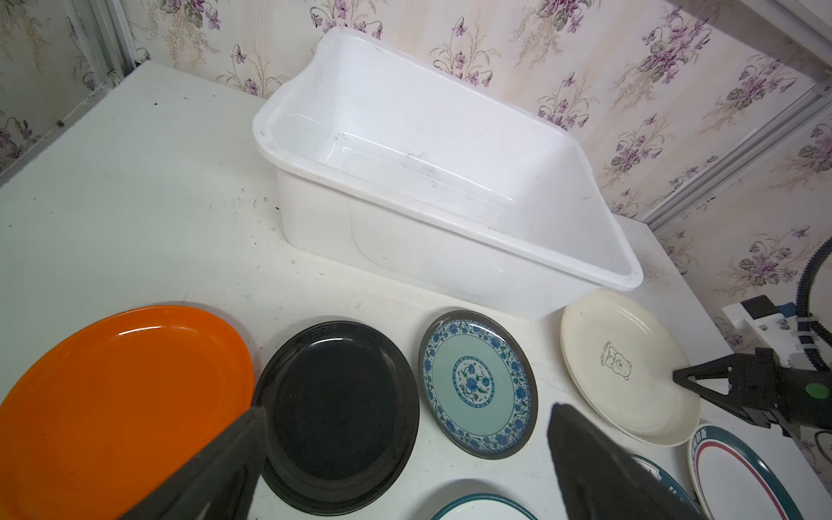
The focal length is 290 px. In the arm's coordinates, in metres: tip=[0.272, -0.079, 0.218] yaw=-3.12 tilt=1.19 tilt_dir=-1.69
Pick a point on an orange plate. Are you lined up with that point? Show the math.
Orange plate: at (125, 399)
Spot straight below the gripper: (331, 479)
Gap right in the picture ≈ -0.160 m
Gap up in the picture ≈ 0.041 m
Picture right, in the arm's axes = (cos(yaw), sin(yaw)) = (cos(-3.12), sin(-3.12)) = (-1.000, -0.022)
Picture up, in the arm's axes = (-sin(yaw), cos(yaw)) = (0.022, -1.000)
Move = gap right × picture right + gap up × picture up = -0.160 × (-1.000, -0.022) + 0.041 × (0.022, -1.000) = (0.161, -0.037) m
Target = tip + move = (0.272, -0.079) + (0.161, -0.037) = (0.433, -0.116) m
Distance to move = √(0.161² + (-0.037)²) = 0.165 m
Lined up (within 0.02 m)? 0.165 ≥ 0.02, so no
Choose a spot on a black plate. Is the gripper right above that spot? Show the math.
Black plate: at (336, 391)
Spot straight below the gripper: (331, 479)
Gap right in the picture ≈ -0.006 m
Gap up in the picture ≈ 0.063 m
Picture right, in the arm's axes = (cos(yaw), sin(yaw)) = (cos(-3.12), sin(-3.12)) = (-1.000, -0.022)
Picture up, in the arm's axes = (-sin(yaw), cos(yaw)) = (0.022, -1.000)
Move = gap right × picture right + gap up × picture up = -0.006 × (-1.000, -0.022) + 0.063 × (0.022, -1.000) = (0.007, -0.063) m
Target = tip + move = (0.272, -0.079) + (0.007, -0.063) = (0.279, -0.142) m
Distance to move = √(0.007² + (-0.063)²) = 0.063 m
Lined up (within 0.02 m)? 0.063 ≥ 0.02, so no
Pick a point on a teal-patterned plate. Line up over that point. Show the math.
Teal-patterned plate: at (475, 371)
Spot straight below the gripper: (331, 479)
Gap right in the picture ≈ 0.152 m
Gap up in the picture ≈ 0.101 m
Picture right, in the arm's axes = (cos(yaw), sin(yaw)) = (cos(-3.12), sin(-3.12)) = (-1.000, -0.022)
Picture up, in the arm's axes = (-sin(yaw), cos(yaw)) = (0.022, -1.000)
Move = gap right × picture right + gap up × picture up = 0.152 × (-1.000, -0.022) + 0.101 × (0.022, -1.000) = (-0.150, -0.104) m
Target = tip + move = (0.272, -0.079) + (-0.150, -0.104) = (0.122, -0.183) m
Distance to move = √((-0.150)² + (-0.104)²) = 0.183 m
Lined up to begin with (within 0.02 m)? 0.183 ≥ 0.02, so no
